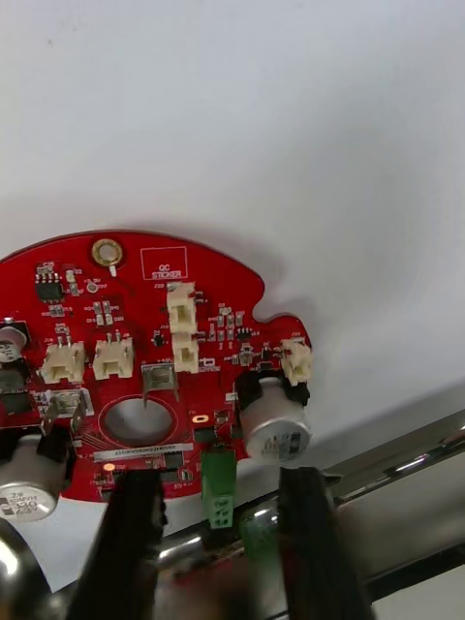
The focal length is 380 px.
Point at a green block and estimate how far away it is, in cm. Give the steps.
Pixel: (218, 475)
Edge pixels: (201, 489), (234, 489)
Size in the image = 234 - 201 = 33 px
Physical size ≈ 1.0 cm
Distance from the camera = focal length * physical size / size in the image = 380 * 1.0 / 33 = 11.5 cm
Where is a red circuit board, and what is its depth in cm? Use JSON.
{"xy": [136, 294], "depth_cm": 8.6}
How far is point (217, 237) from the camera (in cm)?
9.7
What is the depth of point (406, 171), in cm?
9.8
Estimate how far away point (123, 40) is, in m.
0.080
